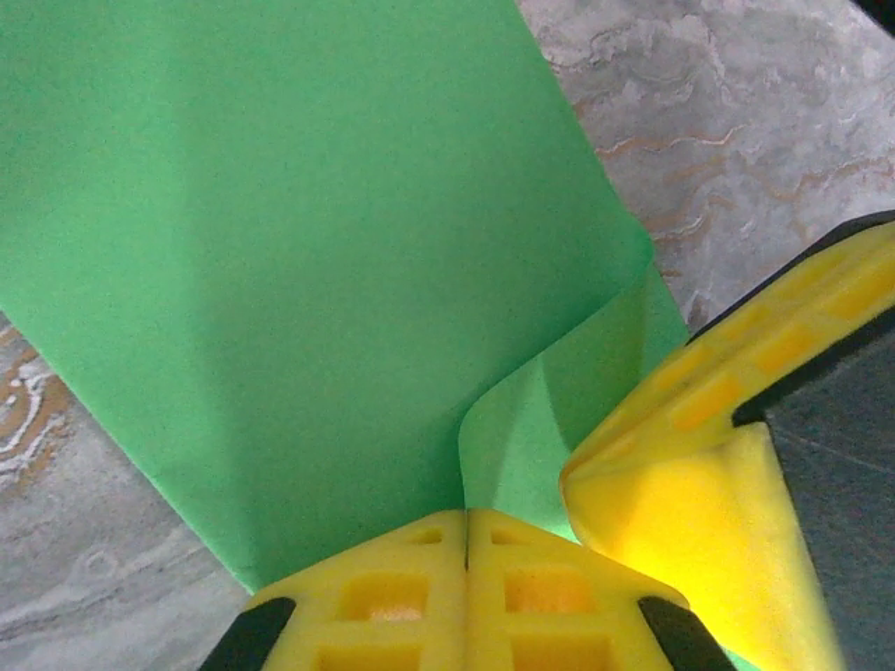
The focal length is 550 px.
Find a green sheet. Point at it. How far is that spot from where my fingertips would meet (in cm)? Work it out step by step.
Where the fingertips would meet: pixel (462, 542), depth ≈ 9.3 cm
Green sheet: pixel (297, 222), depth ≈ 8.5 cm
Ahead = object depth - fingertip depth = 8.5 - 9.3 = -0.8 cm
Right of the fingertips ≈ -2.6 cm
Down from the fingertips ≈ -5.3 cm
Total distance = √(ahead² + right² + down²) = √((-0.8)² + (-2.6)² + (-5.3)²) = 6.0 cm
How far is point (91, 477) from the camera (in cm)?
7.2
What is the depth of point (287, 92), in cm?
8.6
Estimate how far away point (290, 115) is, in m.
0.086
